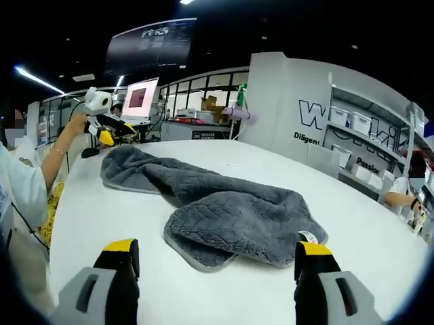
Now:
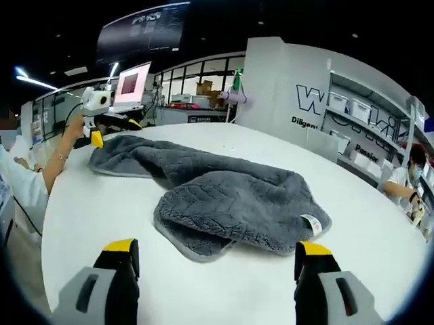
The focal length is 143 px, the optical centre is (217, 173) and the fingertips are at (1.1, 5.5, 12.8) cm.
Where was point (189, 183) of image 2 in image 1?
[197, 202]
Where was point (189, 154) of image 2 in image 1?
[196, 174]
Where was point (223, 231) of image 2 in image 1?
[227, 246]
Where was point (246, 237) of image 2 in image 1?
[247, 251]
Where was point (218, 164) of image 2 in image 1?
[222, 185]
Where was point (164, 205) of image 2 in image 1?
[174, 221]
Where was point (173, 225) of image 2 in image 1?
[182, 240]
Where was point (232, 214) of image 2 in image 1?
[235, 231]
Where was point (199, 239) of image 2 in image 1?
[205, 252]
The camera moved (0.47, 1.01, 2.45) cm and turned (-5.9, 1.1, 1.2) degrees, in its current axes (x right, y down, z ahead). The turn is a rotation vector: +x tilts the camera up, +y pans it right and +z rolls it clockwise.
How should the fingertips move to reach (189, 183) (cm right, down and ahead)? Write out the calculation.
Match in image 1: (197, 202)
Lens distortion: small
Without the rotation = (197, 202) rotated by (5.9, -1.1, -1.2) degrees = (195, 187)
Disparity in x = 195 - 189 = 6 px, too small to triangulate
Estimated depth ≈ 20.4 cm
Right of the camera = (x - centre x) × depth / focal length = (189 - 217) × 20.4 / 143 = -4.0 cm
Down from the camera = (y - centre y) × depth / focal length = (183 - 173) × 20.4 / 143 = 1.4 cm
Offset = (right, down, depth) - fingertips = (-4.0, 1.4, 20.4) - (1.1, 5.5, 12.8) = (-5.1, -4.1, 7.6) cm
Is that point where the fingertips would close? no
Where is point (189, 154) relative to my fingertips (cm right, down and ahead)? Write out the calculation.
Match in image 1: (196, 174)
Lens distortion: small
Without the rotation = (196, 174) rotated by (5.9, -1.1, -1.2) degrees = (193, 160)
Disparity in y = 160 - 154 = 6 px, too small to triangulate
Estimated depth ≈ 27.0 cm
Right of the camera ≈ -5.4 cm
Down from the camera ≈ -3.7 cm
Offset = (right, down, depth) - fingertips = (-5.4, -3.7, 27.0) - (1.1, 5.5, 12.8) = (-6.5, -9.2, 14.2) cm
Is that point where the fingertips would close? no
